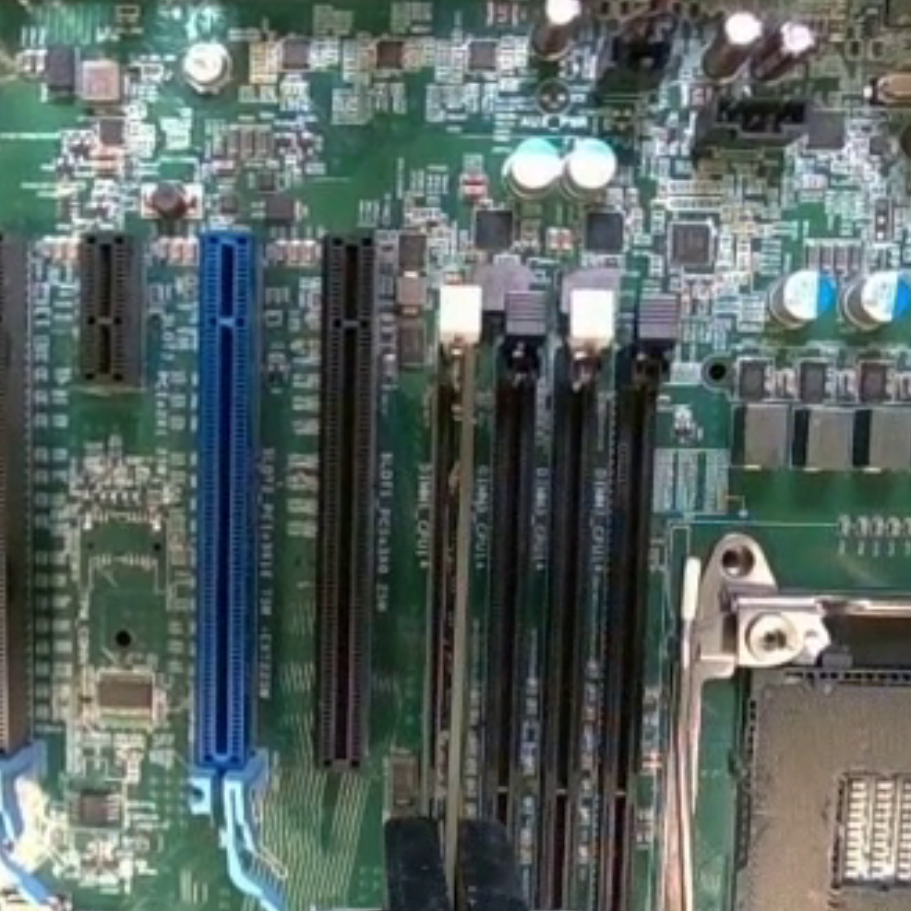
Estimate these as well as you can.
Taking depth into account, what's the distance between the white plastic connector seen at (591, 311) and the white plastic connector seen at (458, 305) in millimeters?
approx. 20 millimetres
